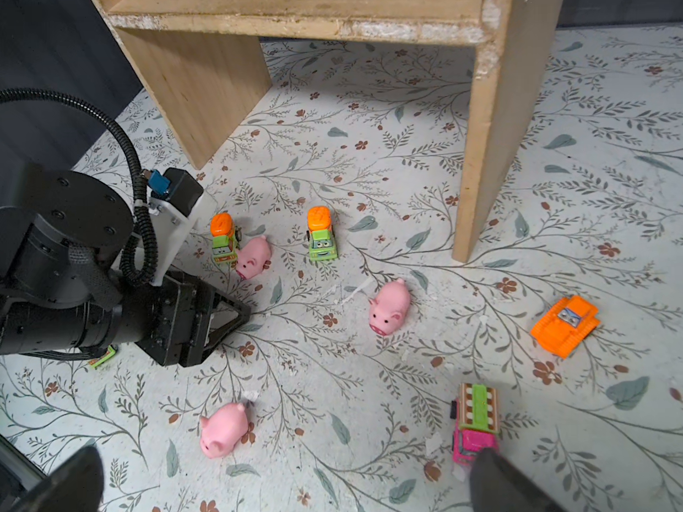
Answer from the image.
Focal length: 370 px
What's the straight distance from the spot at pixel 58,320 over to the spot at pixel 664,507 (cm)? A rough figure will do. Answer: about 41 centimeters
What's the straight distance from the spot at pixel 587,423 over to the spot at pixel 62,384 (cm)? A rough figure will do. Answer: about 49 centimeters
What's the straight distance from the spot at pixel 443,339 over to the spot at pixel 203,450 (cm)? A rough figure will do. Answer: about 23 centimeters
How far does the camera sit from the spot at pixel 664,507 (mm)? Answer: about 267 millimeters
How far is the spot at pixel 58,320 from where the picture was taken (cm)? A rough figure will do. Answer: about 22 centimeters
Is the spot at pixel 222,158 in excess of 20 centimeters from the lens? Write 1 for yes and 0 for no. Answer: 1
